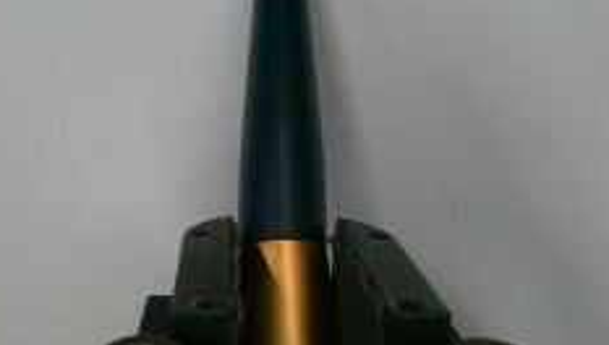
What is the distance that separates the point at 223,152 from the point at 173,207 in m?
0.017

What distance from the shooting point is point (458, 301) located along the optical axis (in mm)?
128

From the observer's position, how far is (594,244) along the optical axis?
0.133m

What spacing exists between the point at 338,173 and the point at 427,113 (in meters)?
0.025

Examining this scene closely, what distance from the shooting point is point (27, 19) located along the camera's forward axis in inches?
5.48

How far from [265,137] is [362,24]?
2.48 inches

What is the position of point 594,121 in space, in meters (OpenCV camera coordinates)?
(0.065, -0.011, 0.141)

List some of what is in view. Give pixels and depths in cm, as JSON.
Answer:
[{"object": "pen", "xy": [280, 105], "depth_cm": 9.4}]

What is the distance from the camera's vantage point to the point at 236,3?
0.470 ft

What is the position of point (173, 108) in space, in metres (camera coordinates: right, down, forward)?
(-0.032, -0.015, 0.135)

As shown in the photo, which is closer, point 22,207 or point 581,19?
point 22,207

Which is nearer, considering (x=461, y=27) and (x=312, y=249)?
(x=312, y=249)

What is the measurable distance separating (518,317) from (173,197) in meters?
0.081

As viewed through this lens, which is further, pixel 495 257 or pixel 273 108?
pixel 495 257

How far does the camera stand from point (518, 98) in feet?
0.463

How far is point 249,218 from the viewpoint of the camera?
89mm

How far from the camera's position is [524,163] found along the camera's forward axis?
0.450 feet

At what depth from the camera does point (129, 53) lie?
0.453ft
